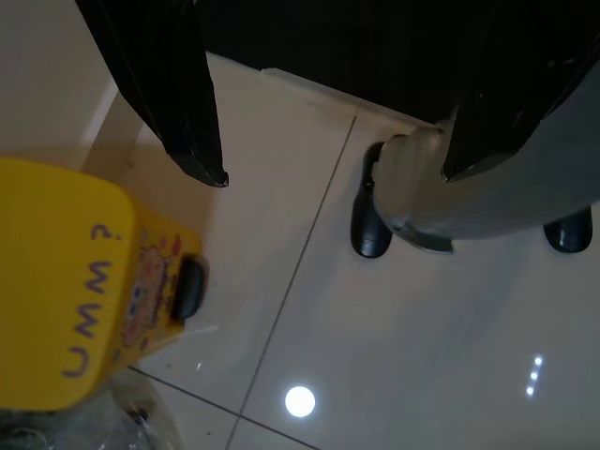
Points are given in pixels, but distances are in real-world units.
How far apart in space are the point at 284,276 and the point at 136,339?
0.863ft

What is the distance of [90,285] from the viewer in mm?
327

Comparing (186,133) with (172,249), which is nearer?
(186,133)

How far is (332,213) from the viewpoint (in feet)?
2.01

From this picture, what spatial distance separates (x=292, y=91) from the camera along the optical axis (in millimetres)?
633

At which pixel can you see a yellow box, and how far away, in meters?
(84, 301), 0.326 meters

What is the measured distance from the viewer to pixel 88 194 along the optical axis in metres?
0.34

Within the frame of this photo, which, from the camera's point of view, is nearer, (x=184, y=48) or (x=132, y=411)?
(x=184, y=48)

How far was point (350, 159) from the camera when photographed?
0.61 meters

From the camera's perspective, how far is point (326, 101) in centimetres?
63.1

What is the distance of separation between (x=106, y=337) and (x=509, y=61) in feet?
1.15

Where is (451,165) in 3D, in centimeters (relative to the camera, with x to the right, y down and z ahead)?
(4.6, -2.0, 11.1)

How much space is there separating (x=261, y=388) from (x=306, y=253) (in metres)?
0.23

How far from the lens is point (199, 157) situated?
0.09 meters

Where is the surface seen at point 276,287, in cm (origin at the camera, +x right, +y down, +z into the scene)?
(-3.6, 8.9, 60.9)

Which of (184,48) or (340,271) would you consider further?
(340,271)

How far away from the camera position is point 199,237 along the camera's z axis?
2.002 feet

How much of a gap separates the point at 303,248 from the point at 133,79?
548 mm
